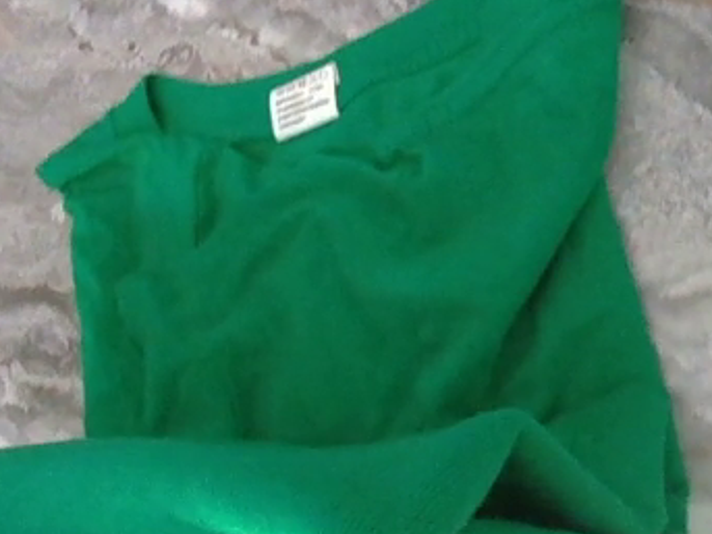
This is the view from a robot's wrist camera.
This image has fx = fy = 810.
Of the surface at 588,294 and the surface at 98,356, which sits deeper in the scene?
The surface at 98,356, by depth.
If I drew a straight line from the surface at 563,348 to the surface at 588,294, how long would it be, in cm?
I'd say 1.8 cm.
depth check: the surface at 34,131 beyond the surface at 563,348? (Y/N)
Y
